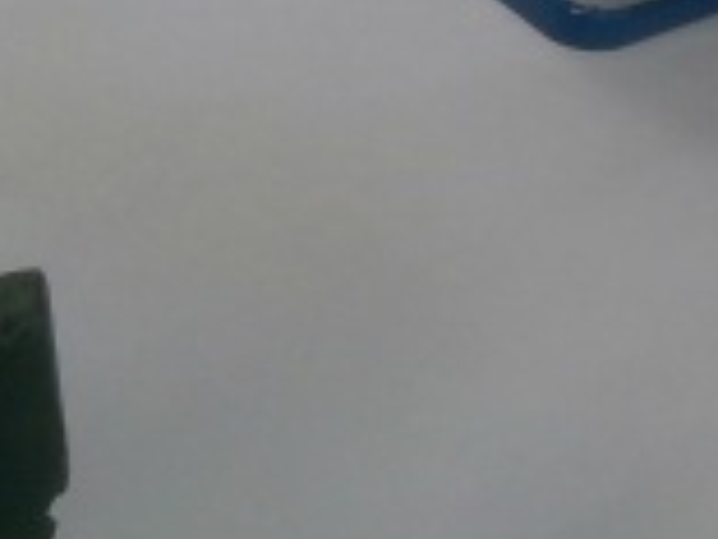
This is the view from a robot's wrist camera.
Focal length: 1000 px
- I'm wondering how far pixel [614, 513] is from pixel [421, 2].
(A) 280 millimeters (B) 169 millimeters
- (B)
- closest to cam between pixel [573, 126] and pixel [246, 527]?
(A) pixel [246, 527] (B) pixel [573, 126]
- (A)
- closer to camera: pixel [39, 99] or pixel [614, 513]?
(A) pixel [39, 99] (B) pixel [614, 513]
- (B)
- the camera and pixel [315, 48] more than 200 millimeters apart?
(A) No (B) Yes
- (B)
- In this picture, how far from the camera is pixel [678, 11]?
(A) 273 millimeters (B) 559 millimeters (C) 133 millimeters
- (A)
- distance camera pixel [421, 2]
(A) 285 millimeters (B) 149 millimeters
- (A)
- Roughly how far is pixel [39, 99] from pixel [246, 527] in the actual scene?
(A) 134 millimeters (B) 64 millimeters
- (A)
